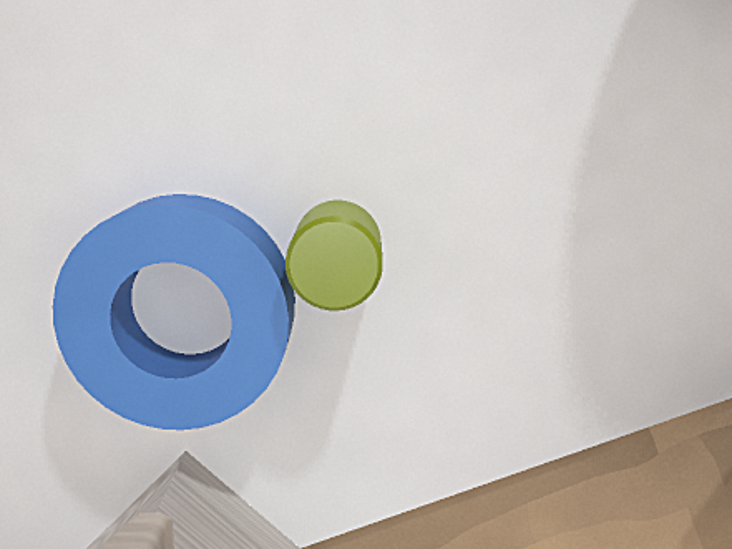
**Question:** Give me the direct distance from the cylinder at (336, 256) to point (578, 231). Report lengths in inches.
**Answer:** around 2.8 inches

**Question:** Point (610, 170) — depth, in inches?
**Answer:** around 8.3 inches

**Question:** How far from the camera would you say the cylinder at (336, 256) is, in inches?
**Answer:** around 7.4 inches

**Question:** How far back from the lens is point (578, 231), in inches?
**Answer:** around 8.5 inches

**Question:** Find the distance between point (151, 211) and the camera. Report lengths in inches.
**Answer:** around 7.6 inches

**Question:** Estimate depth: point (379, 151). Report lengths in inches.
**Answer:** around 8.2 inches

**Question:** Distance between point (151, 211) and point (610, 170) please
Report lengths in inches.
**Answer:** around 4.8 inches

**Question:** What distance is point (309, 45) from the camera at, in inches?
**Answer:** around 8.0 inches

